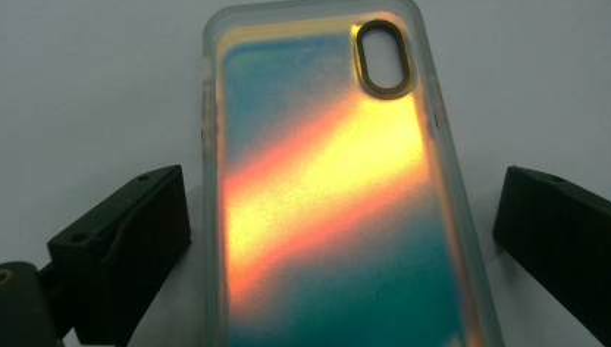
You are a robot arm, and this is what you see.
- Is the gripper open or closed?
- The gripper is open.
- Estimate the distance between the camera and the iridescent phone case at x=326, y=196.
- 3.9 inches
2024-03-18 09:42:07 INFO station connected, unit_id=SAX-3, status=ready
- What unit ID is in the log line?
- The unit ID is SAX-3.
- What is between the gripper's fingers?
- a shiny phone case
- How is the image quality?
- The image is somewhat soft and grainy, with dim lighting.
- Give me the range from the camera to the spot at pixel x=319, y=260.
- 3.7 inches
